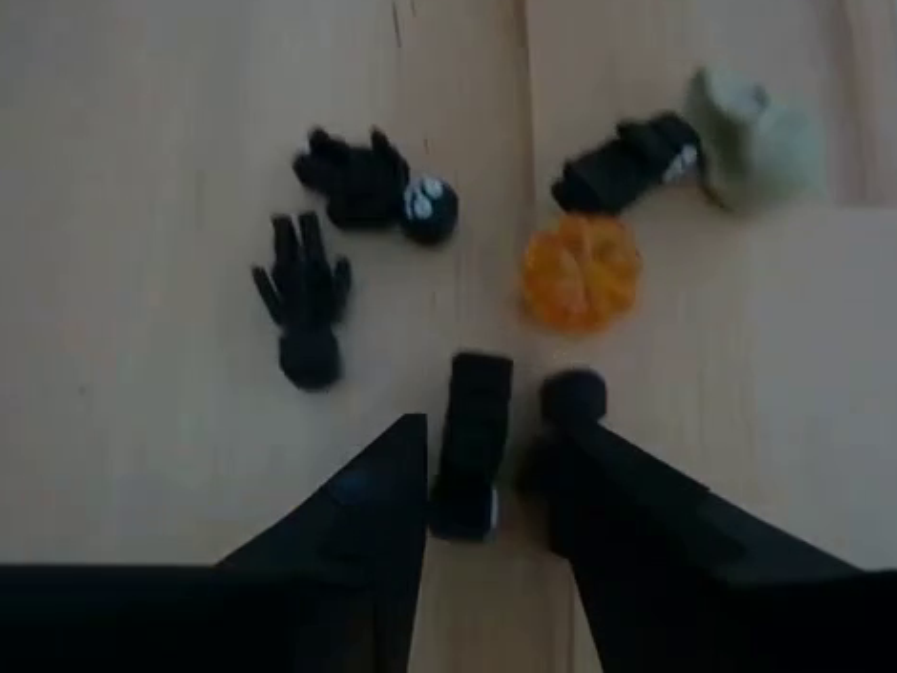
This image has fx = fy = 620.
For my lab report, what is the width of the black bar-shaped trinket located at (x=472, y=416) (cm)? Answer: approx. 1.2 cm
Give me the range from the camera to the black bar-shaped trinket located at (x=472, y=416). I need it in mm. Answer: approx. 116 mm
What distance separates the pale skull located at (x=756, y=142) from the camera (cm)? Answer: approx. 12.5 cm
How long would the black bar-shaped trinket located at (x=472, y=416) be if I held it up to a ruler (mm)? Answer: approx. 35 mm
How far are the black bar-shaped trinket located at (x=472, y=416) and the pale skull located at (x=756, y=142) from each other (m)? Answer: approx. 0.080 m
